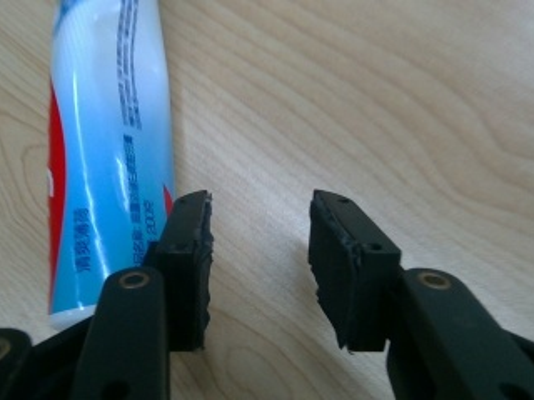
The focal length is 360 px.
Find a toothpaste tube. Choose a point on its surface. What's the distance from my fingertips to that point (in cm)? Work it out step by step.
Where the fingertips would meet: pixel (258, 220), depth ~ 11.2 cm
Toothpaste tube: pixel (110, 162), depth ~ 11.7 cm
Ahead = object depth - fingertip depth = 11.7 - 11.2 = 0.5 cm
Right of the fingertips ~ -4.7 cm
Down from the fingertips ~ -1.9 cm
Distance = sqrt(ahead**2 + right**2 + down**2) = sqrt(0.5**2 + (-4.7)**2 + (-1.9)**2) = 5.1 cm
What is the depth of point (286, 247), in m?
0.13
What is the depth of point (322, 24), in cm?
16.4
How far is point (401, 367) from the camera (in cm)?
6.7
